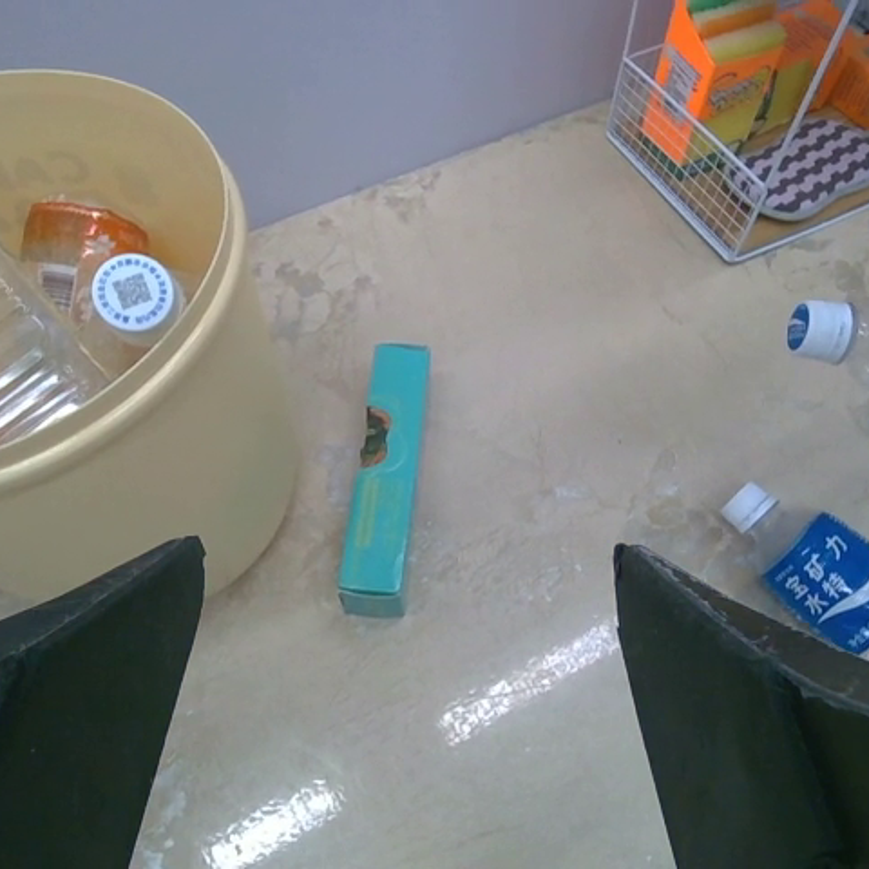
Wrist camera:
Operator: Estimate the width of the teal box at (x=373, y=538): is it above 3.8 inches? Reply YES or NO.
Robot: NO
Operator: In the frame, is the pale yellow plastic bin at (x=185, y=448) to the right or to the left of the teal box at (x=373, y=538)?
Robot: left
